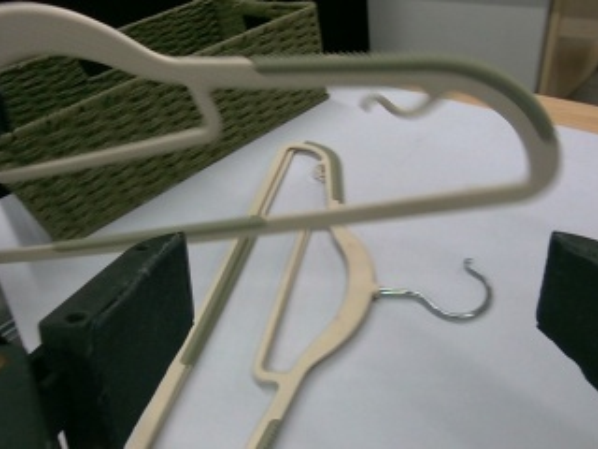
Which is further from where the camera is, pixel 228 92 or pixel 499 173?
pixel 228 92

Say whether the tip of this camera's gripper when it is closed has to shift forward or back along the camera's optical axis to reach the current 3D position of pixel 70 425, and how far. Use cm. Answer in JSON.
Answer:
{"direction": "back", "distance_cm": 4.7}

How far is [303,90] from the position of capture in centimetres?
52.8

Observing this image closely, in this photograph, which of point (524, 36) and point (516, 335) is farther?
point (524, 36)

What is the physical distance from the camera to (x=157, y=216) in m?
0.429

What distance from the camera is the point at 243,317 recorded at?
30.6cm

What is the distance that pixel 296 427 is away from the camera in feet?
0.774

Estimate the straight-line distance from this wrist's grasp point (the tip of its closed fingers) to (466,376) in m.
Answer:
0.171

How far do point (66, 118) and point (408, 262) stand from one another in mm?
324

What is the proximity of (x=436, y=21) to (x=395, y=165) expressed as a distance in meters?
1.399

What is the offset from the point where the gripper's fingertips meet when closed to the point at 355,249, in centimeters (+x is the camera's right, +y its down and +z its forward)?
(2.9, 1.4, 21.5)

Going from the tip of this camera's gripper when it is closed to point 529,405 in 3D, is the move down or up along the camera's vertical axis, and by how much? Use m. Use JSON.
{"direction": "down", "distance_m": 0.093}

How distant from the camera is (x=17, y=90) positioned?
0.549 metres

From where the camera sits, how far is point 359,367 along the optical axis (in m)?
0.254

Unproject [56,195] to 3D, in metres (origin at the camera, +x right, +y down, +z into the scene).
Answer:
(-0.226, -0.027, 0.395)

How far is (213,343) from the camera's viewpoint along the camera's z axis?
293 millimetres

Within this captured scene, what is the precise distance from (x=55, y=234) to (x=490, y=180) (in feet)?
1.366

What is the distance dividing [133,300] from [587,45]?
6.397ft

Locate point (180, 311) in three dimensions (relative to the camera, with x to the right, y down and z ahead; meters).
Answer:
(-0.025, 0.019, 0.089)

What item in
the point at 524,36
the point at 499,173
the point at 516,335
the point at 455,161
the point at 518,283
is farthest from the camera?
the point at 524,36

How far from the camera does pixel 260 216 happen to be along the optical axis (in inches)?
15.06

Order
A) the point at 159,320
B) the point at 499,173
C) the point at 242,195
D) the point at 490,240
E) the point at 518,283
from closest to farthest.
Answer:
the point at 159,320 < the point at 518,283 < the point at 490,240 < the point at 499,173 < the point at 242,195

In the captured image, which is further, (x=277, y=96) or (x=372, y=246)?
(x=277, y=96)

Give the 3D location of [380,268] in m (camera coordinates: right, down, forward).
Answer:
(0.063, 0.034, 0.312)

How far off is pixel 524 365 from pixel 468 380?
35mm

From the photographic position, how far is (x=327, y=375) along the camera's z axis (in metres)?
0.256

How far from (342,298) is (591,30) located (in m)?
1.417
